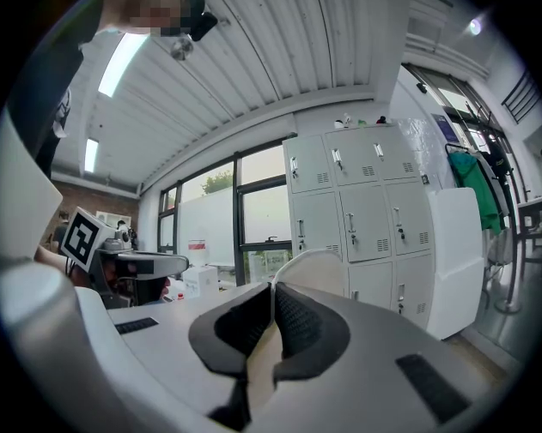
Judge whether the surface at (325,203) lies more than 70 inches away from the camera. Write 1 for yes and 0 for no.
0

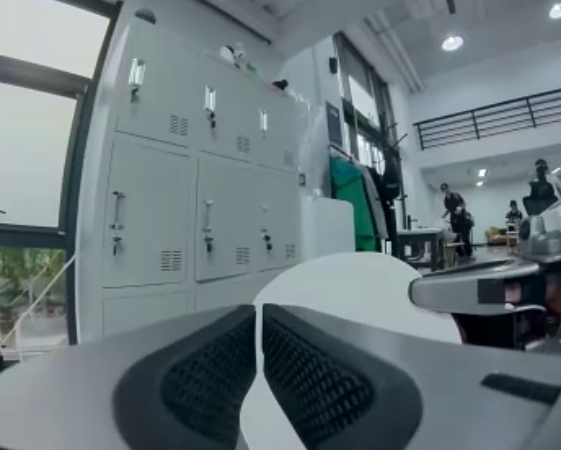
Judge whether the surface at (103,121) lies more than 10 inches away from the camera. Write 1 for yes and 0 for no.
1

